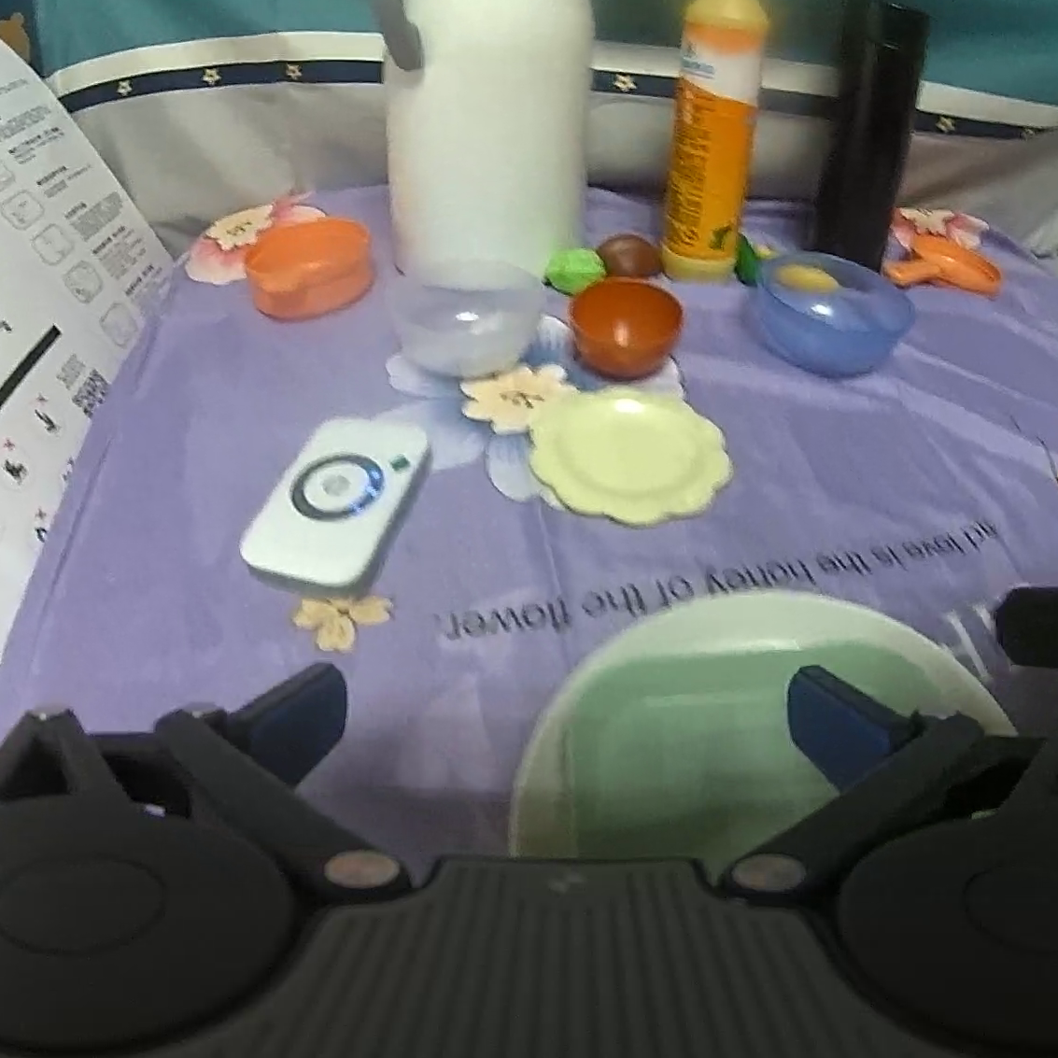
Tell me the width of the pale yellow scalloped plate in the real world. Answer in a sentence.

The pale yellow scalloped plate has a width of 3.9 inches.

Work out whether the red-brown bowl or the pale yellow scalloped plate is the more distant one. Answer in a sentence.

Of the red-brown bowl and the pale yellow scalloped plate, the one sitting further away is the red-brown bowl.

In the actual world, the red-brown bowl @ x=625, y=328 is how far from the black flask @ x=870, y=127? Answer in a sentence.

A straight line from the red-brown bowl to the black flask would be 9.8 inches long.

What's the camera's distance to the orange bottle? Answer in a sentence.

The camera depth at the orange bottle is 15.6 inches.

